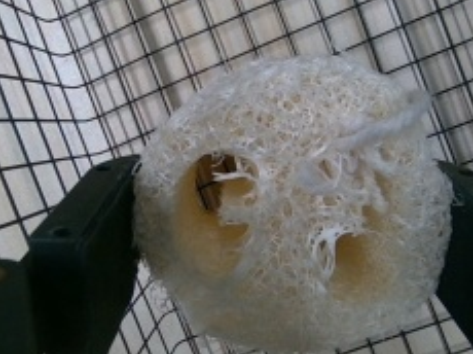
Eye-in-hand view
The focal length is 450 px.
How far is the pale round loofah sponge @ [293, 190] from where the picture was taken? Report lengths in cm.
7.0 centimetres
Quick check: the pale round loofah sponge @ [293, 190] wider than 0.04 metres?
yes
